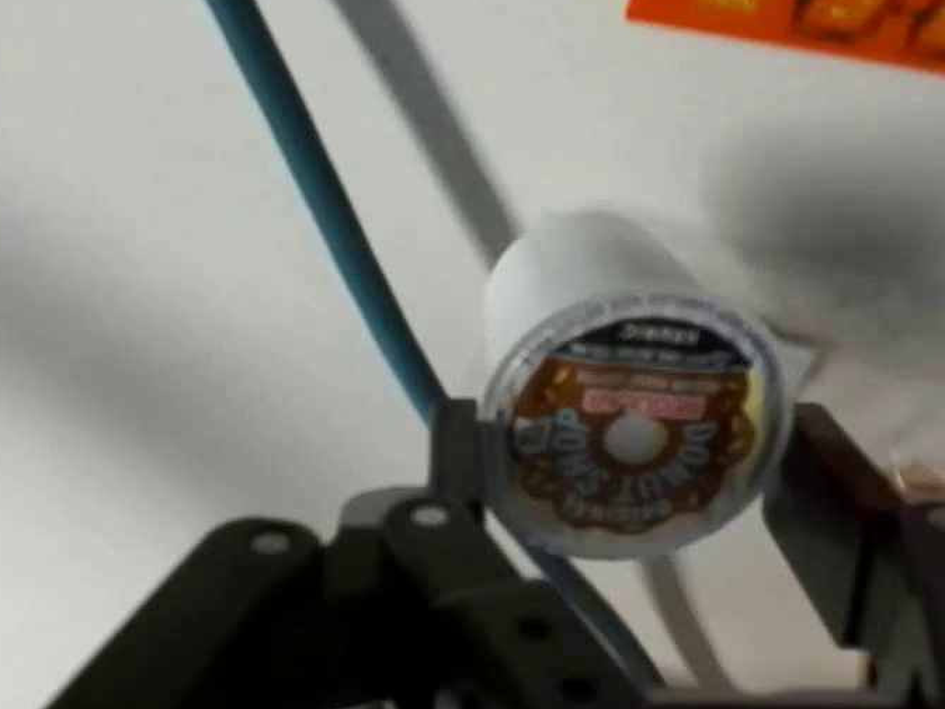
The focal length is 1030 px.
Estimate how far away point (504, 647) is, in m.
0.093
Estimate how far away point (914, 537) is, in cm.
12.1
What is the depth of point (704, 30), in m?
0.218
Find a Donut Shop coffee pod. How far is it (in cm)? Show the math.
Pixel: (636, 396)
Edge pixels: (490, 380), (787, 392)
Span in the image = sqrt((787 - 490)^2 + (392 - 380)^2) = 297 px
Physical span ≈ 4.6 cm
Distance from the camera = focal length * physical span / span in the image = 1030 * 4.6 / 297 = 16.0 cm
